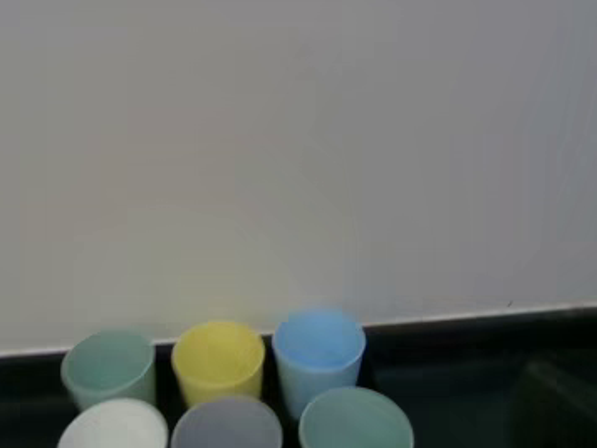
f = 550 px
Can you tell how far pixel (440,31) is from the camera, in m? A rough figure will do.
About 0.43 meters.

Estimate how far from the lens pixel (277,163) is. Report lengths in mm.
About 449 millimeters.

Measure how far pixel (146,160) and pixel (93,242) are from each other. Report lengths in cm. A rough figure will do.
About 9 centimeters.

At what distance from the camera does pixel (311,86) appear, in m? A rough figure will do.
About 0.43 meters.

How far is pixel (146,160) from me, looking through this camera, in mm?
About 432 millimeters.

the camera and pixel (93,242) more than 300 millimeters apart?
Yes.

